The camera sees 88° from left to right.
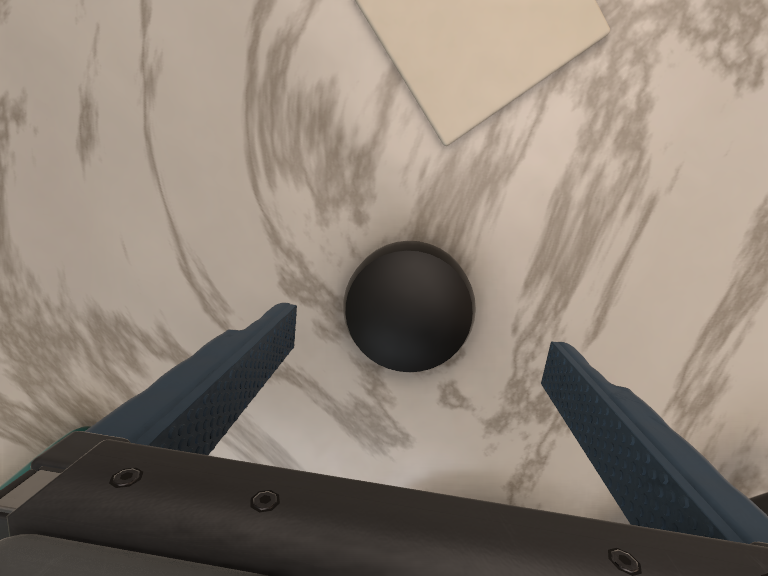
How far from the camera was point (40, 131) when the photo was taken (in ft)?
0.89

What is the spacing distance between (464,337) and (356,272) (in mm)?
79

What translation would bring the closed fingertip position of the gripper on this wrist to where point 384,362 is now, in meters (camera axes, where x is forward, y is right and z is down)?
(0.053, -0.018, 0.019)

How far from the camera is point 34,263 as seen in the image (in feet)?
0.96

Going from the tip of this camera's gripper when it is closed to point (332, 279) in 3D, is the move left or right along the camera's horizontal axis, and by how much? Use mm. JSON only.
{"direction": "left", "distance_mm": 54}

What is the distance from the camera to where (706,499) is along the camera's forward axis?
96 mm

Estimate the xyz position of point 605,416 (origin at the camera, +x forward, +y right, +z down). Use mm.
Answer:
(140, 78, 45)

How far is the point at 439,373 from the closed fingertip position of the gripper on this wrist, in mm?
90

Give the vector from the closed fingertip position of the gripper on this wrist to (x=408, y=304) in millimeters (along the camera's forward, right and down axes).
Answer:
(36, -3, -19)

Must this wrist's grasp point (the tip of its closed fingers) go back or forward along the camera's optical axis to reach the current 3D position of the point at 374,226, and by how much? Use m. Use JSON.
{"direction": "forward", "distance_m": 0.061}

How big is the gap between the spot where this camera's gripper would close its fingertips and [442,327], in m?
0.04

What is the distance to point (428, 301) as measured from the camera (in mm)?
240

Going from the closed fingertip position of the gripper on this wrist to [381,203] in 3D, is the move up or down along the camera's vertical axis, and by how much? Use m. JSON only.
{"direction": "up", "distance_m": 0.084}

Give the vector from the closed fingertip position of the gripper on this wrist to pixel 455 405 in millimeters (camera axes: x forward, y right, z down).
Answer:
(86, 34, 57)

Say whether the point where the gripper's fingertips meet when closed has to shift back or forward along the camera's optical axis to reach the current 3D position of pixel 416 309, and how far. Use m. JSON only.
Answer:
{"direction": "forward", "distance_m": 0.036}

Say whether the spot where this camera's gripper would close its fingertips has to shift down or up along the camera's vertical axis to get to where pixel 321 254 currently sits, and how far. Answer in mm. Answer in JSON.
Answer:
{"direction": "up", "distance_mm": 52}

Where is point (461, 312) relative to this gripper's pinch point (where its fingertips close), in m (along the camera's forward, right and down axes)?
(0.039, 0.030, -0.014)

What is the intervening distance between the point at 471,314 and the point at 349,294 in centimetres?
7.7

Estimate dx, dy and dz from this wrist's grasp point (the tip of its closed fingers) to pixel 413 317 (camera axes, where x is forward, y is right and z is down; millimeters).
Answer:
(37, 0, -11)

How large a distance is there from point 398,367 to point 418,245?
80 mm
